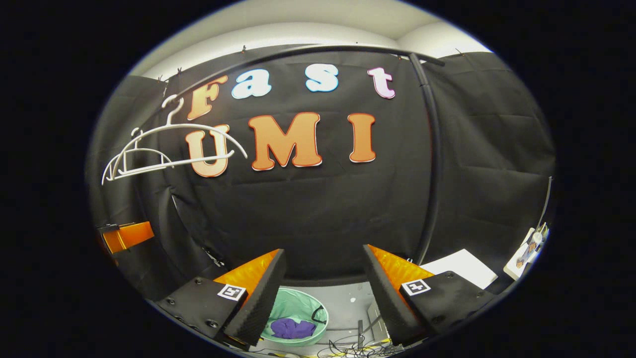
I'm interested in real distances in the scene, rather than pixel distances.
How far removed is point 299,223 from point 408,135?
2.942ft

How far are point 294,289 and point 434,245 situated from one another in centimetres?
123.1

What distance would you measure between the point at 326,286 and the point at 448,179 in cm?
132.6

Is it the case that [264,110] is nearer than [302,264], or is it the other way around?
[264,110]

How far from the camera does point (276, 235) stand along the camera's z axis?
0.88m

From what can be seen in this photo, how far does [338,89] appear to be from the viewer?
756 mm

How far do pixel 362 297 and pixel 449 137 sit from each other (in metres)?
1.47

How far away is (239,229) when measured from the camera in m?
0.86

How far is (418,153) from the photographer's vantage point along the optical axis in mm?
857

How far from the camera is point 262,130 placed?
0.76 metres

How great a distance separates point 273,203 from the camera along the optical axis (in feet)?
2.75

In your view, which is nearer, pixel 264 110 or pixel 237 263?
pixel 264 110

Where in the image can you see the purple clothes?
(292, 328)

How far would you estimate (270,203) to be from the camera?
2.751 feet

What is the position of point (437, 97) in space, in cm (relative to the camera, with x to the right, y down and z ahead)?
(82.3, -67.7, 71.6)

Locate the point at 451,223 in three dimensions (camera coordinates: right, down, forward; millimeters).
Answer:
(1089, 381, 934)

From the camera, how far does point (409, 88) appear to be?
2.532ft

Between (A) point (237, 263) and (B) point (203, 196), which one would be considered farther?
(A) point (237, 263)
